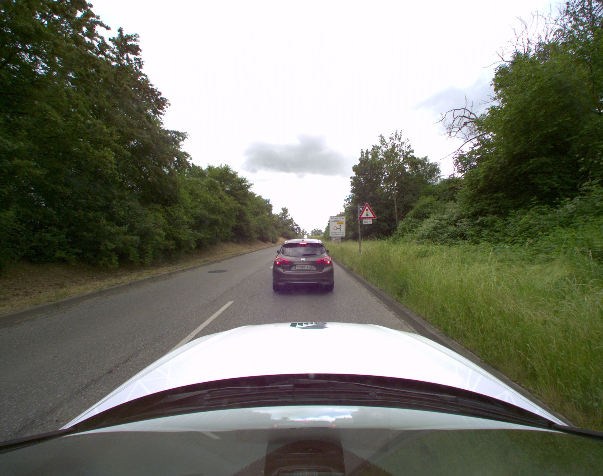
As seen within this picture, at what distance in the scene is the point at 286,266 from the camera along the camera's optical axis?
615 cm

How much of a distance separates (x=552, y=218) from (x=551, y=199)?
129 inches

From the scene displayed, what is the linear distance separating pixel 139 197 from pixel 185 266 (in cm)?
385

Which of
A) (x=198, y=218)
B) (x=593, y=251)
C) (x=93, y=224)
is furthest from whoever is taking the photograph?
(x=198, y=218)

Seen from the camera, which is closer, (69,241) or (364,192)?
(69,241)

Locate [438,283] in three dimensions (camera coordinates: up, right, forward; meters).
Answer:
(-0.93, 2.70, 4.58)

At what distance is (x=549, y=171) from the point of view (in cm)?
1048

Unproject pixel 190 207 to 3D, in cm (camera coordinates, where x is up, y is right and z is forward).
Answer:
(178, -719, 1413)

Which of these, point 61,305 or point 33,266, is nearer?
point 61,305

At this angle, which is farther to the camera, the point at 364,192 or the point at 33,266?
the point at 364,192

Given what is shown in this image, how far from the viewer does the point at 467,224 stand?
1276cm

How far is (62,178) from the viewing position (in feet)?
22.0

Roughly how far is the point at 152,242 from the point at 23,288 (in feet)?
14.0

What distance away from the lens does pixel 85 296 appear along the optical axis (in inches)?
221

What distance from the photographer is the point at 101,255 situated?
333 inches

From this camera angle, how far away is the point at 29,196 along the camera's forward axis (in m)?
6.32

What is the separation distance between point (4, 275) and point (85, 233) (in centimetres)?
209

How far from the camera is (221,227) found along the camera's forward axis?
20713 millimetres

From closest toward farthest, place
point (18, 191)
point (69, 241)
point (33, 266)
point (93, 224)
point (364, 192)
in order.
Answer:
point (18, 191) < point (33, 266) < point (69, 241) < point (93, 224) < point (364, 192)

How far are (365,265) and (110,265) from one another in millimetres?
9317

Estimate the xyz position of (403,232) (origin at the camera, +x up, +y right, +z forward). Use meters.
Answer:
(0.41, 9.36, 21.53)

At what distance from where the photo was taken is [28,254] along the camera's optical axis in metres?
6.70

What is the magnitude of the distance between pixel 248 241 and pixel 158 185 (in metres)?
19.7
